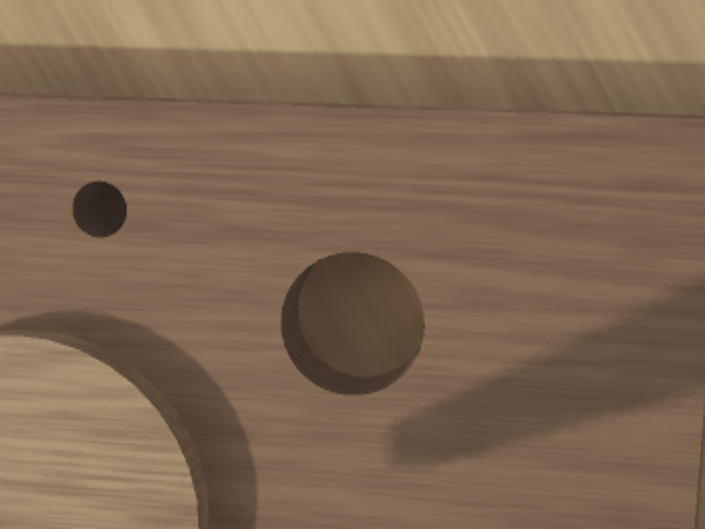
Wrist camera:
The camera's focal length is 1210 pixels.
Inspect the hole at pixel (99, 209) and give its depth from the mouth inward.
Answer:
11 millimetres
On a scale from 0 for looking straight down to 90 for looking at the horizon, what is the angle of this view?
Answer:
8°
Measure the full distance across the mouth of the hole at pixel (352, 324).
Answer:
20 millimetres
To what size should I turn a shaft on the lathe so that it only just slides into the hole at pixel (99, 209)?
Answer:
8 millimetres
